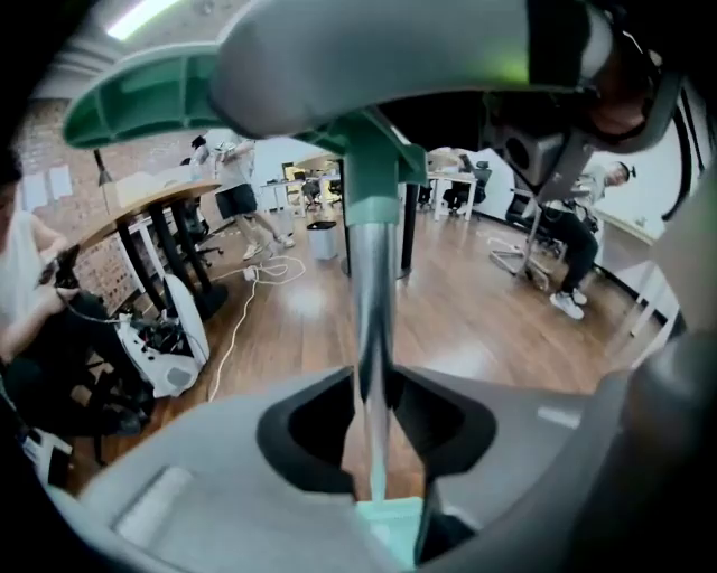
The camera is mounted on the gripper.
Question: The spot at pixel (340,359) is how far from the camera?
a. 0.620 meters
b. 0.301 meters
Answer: a

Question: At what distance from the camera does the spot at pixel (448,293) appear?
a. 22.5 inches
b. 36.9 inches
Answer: b

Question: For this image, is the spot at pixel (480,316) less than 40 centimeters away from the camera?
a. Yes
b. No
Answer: b

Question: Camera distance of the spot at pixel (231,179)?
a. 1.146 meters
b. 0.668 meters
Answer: a

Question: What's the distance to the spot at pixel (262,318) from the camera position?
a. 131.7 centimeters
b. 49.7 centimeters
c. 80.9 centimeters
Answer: c

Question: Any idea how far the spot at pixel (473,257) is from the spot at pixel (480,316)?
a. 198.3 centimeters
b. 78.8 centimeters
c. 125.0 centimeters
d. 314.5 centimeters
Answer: b

